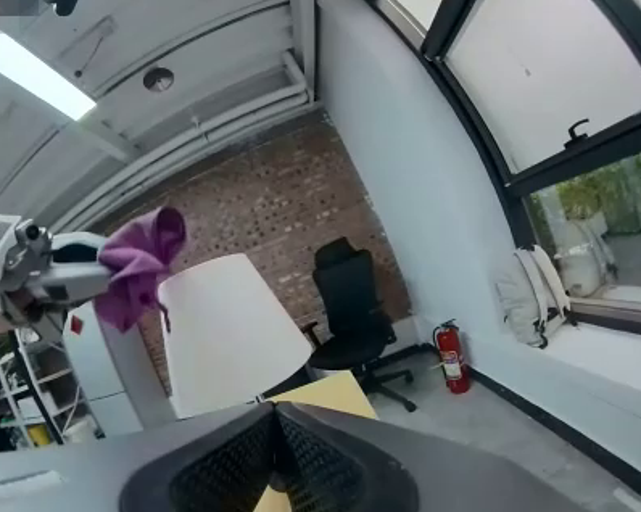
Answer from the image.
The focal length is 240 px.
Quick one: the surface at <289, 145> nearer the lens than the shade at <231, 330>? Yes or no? no
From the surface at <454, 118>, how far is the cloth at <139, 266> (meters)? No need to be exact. 1.5 meters
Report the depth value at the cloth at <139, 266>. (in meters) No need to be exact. 0.2 meters
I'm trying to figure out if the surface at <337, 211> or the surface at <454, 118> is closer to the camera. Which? the surface at <454, 118>
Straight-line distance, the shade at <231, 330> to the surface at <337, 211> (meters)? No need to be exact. 2.0 meters
